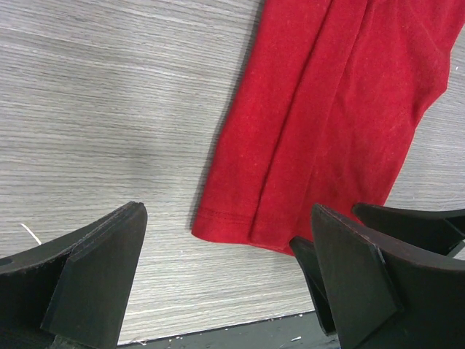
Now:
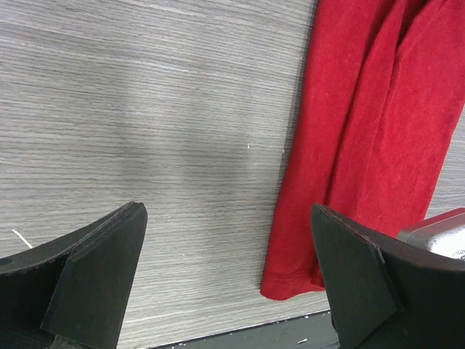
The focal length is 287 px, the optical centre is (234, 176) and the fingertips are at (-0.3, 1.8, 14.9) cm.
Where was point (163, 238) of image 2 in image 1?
[162, 235]
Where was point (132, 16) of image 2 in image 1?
[136, 25]
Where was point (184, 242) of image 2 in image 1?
[182, 239]
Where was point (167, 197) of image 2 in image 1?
[167, 196]
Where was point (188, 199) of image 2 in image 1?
[186, 198]
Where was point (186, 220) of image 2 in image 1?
[185, 219]
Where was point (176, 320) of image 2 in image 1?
[174, 314]
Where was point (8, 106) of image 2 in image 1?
[20, 109]
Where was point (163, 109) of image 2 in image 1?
[164, 112]
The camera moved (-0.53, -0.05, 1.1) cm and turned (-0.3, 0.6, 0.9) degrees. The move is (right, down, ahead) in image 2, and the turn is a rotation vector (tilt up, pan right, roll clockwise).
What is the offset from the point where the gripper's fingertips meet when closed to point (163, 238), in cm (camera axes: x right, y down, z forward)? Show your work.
In image 1: (162, 235)
Lens distortion: small
With the camera's turn undone = (162, 235) rotated by (0.3, -0.6, -0.9) degrees = (160, 235)
Disparity in x = 160 - 163 = -3 px, too small to triangulate
Estimated depth ≈ 22.0 cm
Right of the camera = (x - centre x) · depth / focal length = (163 - 234) · 22.0 / 287 = -5.4 cm
Down from the camera = (y - centre y) · depth / focal length = (238 - 176) · 22.0 / 287 = 4.8 cm
From the fingertips = (right, down, depth) - fingertips = (-5.4, 4.8, 22.0) - (-0.3, 1.8, 14.9) = (-5.1, 3.0, 7.1) cm
Is that point where the fingertips would close? no
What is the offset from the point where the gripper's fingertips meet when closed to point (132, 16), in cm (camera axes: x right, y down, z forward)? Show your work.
In image 1: (136, 25)
Lens distortion: small
With the camera's turn undone = (136, 25) rotated by (0.3, -0.6, -0.9) degrees = (130, 24)
Disparity in y = 24 - 16 = 8 px, too small to triangulate
Estimated depth ≈ 18.0 cm
Right of the camera = (x - centre x) · depth / focal length = (132 - 234) · 18.0 / 287 = -6.4 cm
Down from the camera = (y - centre y) · depth / focal length = (16 - 176) · 18.0 / 287 = -10.0 cm
From the fingertips = (right, down, depth) - fingertips = (-6.4, -10.0, 18.0) - (-0.3, 1.8, 14.9) = (-6.1, -11.8, 3.1) cm
Is that point where the fingertips would close? no
